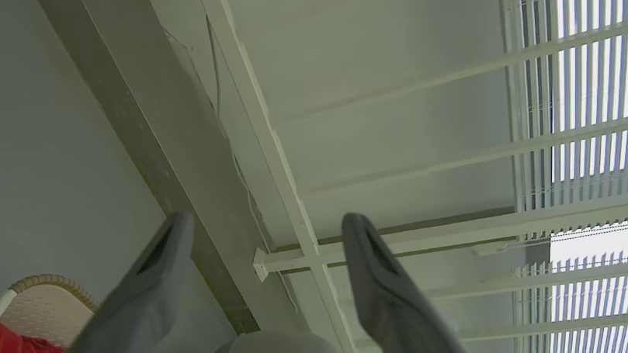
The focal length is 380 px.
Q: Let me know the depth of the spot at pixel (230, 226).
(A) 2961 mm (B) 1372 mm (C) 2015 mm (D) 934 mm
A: (D)
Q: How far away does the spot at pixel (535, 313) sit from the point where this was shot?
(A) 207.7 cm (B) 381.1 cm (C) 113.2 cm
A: (C)
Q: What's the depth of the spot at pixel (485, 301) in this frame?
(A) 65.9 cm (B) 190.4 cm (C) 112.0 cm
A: (C)
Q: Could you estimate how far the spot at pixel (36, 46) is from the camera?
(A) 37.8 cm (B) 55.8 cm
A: (B)
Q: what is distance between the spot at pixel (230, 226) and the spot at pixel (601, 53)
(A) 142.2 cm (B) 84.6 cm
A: (B)
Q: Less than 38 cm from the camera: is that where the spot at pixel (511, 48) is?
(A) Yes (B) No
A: (B)
